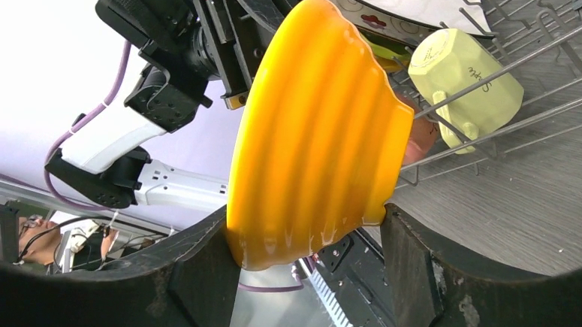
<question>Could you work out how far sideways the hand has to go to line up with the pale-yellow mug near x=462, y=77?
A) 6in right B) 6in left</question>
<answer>A</answer>
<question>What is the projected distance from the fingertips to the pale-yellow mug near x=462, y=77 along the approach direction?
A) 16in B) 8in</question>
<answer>B</answer>
